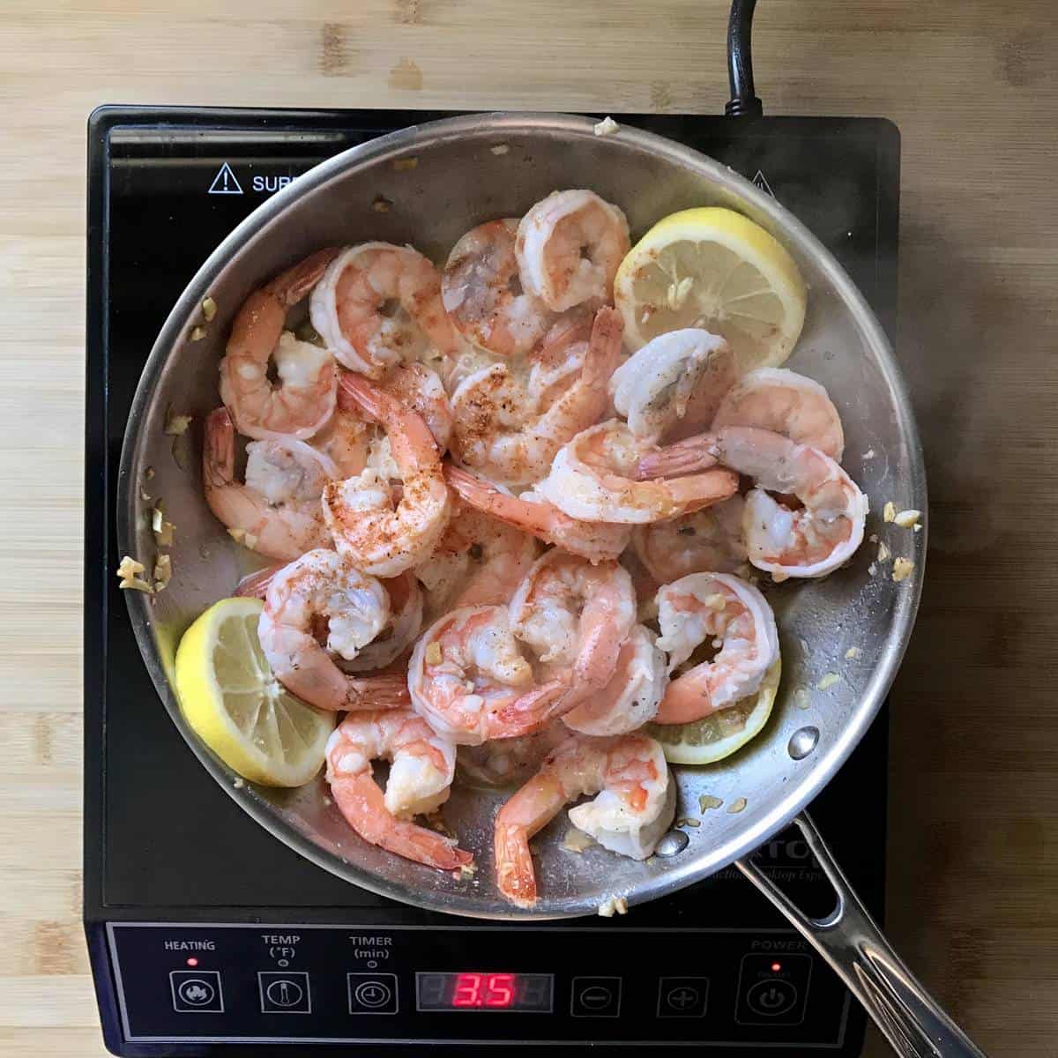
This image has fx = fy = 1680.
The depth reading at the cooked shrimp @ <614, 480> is 57.6 cm.
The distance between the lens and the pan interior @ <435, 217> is 60.2 cm.
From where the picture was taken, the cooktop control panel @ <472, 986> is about 60.6 cm away.
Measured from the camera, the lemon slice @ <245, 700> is 56.5 cm away.
